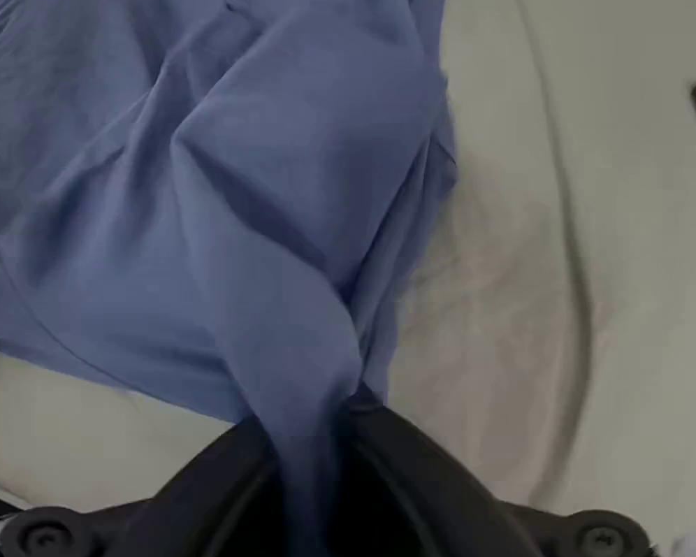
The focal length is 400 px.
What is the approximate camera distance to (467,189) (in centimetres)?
14.1

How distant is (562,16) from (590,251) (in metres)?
0.132

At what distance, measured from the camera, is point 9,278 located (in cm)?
15.4

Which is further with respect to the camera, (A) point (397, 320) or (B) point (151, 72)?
(B) point (151, 72)

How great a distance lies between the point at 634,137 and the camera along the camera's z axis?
0.459ft

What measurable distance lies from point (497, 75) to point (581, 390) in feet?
0.435

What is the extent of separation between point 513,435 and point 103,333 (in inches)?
6.31

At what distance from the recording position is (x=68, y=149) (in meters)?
0.169

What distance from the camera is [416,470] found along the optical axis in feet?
0.233

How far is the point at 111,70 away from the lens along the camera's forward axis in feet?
0.574

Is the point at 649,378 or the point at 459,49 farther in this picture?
the point at 459,49

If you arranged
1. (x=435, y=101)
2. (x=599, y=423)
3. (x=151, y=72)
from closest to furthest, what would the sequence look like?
(x=599, y=423), (x=435, y=101), (x=151, y=72)

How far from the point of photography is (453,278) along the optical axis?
13.4 cm

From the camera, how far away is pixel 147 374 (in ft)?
0.467

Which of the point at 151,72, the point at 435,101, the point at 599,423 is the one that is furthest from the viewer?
the point at 151,72

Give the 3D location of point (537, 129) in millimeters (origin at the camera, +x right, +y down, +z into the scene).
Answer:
(79, -59, 144)

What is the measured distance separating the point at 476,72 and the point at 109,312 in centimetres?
18.9

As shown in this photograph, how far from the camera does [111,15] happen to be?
0.605ft

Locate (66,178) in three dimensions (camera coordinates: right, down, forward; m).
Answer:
(-0.138, -0.044, 0.157)

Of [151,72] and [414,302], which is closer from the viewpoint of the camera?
[414,302]

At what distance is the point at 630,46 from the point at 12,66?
15.80 inches

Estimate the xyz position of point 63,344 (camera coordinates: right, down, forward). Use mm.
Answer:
(-126, 35, 148)

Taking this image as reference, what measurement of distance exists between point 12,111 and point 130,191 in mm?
142
